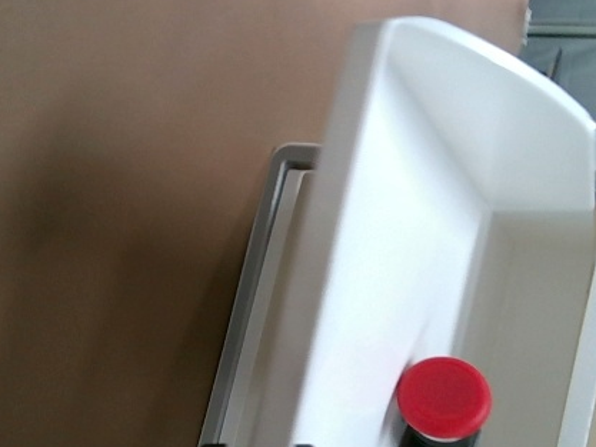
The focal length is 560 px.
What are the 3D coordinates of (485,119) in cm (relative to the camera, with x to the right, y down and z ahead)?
(7.4, -4.1, 22.4)

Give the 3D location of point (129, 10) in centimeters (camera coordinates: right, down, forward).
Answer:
(-7.8, -9.8, 26.4)

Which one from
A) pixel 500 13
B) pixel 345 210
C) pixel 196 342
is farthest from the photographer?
pixel 500 13

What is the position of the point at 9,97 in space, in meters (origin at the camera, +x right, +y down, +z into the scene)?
(-0.111, -0.048, 0.214)

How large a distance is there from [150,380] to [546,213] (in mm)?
239

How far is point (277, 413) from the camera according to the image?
14.9 centimetres

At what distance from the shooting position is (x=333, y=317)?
20.2 centimetres

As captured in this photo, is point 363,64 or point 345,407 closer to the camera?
point 363,64

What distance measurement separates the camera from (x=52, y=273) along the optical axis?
24.3cm

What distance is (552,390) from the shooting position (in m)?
0.290

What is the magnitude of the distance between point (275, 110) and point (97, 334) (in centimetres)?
20.0

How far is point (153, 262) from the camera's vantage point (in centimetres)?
30.2

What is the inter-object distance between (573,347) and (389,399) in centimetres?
11.9

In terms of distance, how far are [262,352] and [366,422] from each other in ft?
0.490

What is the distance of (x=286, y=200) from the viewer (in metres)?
0.379

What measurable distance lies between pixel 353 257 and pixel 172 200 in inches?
5.40

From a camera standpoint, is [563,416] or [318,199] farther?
[563,416]

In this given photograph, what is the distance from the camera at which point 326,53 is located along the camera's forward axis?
45.5 centimetres

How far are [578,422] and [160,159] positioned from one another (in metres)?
0.254

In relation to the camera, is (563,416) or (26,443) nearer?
(26,443)

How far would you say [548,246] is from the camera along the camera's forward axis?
309 mm

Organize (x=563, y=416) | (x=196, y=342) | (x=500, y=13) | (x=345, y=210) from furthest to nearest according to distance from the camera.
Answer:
(x=500, y=13) → (x=196, y=342) → (x=563, y=416) → (x=345, y=210)

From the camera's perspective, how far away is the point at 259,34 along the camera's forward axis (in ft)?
1.195
